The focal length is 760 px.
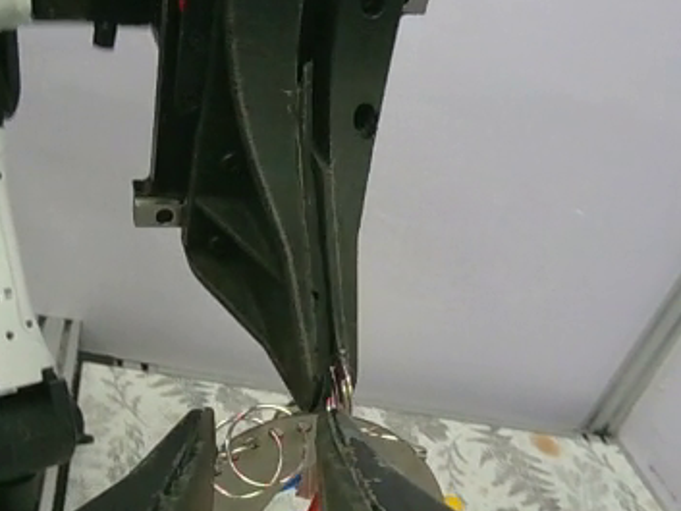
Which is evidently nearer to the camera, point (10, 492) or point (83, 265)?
point (10, 492)

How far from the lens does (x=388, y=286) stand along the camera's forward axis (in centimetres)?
92.0

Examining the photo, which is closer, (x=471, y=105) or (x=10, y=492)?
(x=10, y=492)

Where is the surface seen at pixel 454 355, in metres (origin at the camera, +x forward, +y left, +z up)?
(0.989, -0.146, -0.131)

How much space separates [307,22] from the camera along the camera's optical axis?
0.22 metres

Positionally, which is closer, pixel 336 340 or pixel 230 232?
pixel 336 340

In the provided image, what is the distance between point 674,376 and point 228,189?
909 mm

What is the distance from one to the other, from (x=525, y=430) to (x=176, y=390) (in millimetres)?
460

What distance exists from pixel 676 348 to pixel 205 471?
1.01 m

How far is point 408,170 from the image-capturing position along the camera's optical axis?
2.790 ft

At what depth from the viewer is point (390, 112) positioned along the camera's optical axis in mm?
814

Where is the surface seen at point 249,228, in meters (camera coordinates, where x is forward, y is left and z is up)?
(0.234, 0.028, 0.008)

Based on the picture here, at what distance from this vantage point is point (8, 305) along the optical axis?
516 mm

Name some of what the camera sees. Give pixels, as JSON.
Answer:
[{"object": "small rings", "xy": [259, 434]}]

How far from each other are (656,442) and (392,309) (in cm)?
39.8

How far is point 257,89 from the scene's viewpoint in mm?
211

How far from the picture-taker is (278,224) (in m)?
0.21

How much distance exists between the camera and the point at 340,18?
8.50 inches
